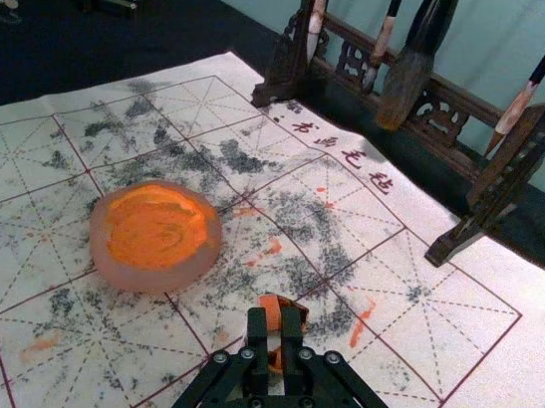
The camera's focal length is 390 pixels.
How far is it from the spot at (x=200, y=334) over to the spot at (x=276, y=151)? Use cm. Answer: 20.1cm.
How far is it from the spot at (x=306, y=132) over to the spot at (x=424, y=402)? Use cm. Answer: 26.9cm.
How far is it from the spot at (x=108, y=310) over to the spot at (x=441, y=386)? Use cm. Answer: 21.2cm.
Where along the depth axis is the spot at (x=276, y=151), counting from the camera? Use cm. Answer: 38.8cm.
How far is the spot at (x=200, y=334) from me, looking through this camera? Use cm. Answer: 24.6cm.
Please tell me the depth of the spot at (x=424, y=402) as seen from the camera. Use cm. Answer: 23.5cm.
